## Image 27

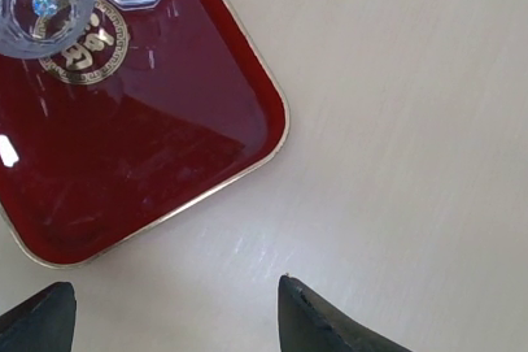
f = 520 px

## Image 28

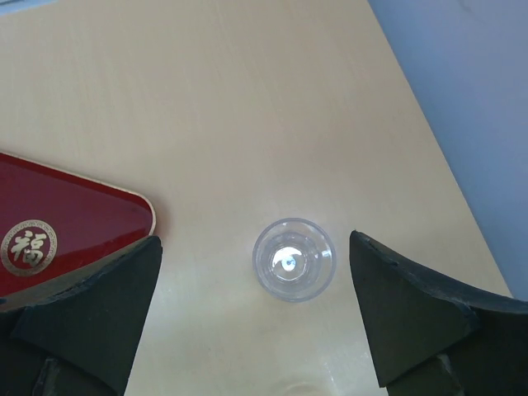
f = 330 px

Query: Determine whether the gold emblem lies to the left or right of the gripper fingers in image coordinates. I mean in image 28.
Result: left
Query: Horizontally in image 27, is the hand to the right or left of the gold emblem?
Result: right
